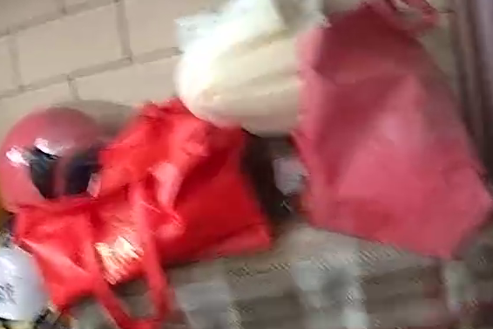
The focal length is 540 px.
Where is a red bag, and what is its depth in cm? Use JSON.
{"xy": [385, 147], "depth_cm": 73.1}
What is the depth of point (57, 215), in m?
0.788
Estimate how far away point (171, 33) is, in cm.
103.6
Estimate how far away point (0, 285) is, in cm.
87.6
